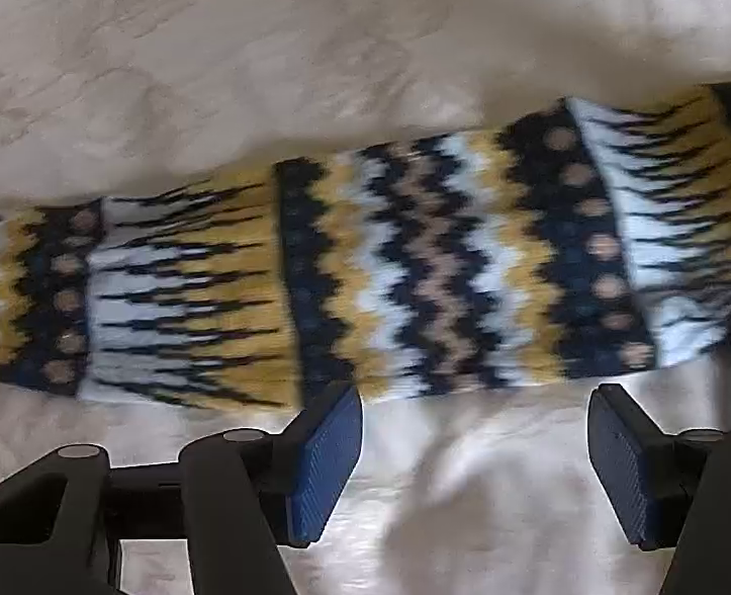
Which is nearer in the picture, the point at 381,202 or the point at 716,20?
the point at 381,202

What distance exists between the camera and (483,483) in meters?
0.280

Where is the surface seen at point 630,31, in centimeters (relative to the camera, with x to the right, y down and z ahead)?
(13.9, -14.1, 36.6)

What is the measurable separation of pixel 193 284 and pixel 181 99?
107mm

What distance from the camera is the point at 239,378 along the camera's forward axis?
29.6 centimetres

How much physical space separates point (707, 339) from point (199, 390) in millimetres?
208

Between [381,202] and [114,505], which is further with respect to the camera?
[381,202]

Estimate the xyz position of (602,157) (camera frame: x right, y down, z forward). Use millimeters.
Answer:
(102, -61, 313)

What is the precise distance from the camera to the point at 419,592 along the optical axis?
0.854 ft

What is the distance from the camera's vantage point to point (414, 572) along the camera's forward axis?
0.867 ft

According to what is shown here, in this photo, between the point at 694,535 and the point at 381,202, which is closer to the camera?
the point at 694,535

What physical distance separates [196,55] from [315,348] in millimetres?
173

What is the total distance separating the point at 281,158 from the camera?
34.1 centimetres

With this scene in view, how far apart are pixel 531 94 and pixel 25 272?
252 millimetres

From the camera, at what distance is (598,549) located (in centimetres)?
26.3

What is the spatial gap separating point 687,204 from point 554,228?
6.7 centimetres

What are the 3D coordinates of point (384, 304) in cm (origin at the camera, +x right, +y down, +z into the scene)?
(0.8, 0.3, 30.3)

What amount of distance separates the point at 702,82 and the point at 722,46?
0.109 feet

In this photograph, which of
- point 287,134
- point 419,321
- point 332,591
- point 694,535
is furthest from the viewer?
point 287,134

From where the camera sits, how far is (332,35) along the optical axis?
371 mm

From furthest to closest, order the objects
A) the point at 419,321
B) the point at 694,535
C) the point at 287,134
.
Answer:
the point at 287,134 → the point at 419,321 → the point at 694,535

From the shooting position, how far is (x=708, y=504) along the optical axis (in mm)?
80

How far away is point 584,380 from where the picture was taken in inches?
11.46
